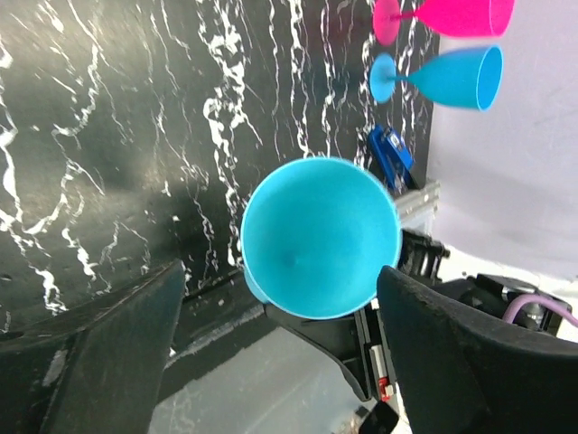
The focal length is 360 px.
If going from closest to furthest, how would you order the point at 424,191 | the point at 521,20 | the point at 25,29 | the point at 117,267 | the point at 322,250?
the point at 322,250 → the point at 25,29 → the point at 117,267 → the point at 521,20 → the point at 424,191

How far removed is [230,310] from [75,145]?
27.9 cm

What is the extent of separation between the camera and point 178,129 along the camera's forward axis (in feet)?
1.184

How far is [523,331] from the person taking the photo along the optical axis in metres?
0.078

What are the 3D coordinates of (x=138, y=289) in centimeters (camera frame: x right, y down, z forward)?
(-4.3, 2.1, 10.5)

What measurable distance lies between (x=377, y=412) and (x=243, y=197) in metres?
0.275

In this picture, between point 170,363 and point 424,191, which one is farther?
point 424,191

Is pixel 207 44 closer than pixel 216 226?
Yes

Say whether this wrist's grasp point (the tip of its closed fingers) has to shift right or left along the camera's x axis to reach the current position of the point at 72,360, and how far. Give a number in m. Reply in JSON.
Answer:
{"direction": "left", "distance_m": 0.039}

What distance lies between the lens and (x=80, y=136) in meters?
0.301

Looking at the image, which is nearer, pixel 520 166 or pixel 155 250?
pixel 155 250

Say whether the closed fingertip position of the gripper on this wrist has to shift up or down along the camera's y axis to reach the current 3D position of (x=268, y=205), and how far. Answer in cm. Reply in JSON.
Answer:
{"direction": "up", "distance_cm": 2.7}

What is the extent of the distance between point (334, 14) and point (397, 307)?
47.0cm

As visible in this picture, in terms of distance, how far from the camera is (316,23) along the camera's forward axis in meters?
0.452

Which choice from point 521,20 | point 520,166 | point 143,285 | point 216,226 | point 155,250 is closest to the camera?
point 143,285

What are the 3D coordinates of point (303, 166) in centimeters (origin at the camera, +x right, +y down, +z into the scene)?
(1.1, -2.8, 19.0)

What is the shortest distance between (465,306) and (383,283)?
0.036 m

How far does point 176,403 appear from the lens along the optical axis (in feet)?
1.480

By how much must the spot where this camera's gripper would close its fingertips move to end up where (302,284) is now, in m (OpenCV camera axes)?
(0.015, 0.024, 0.085)

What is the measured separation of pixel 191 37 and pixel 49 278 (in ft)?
0.860

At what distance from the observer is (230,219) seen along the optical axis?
43.6cm

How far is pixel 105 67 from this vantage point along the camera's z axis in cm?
30.1

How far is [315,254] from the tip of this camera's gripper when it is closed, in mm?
96

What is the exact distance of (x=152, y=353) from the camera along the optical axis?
0.354ft

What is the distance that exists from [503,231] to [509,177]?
12.0cm

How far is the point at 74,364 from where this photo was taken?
0.223 ft

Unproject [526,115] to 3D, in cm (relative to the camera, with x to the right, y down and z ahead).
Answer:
(45.4, -19.4, 65.2)
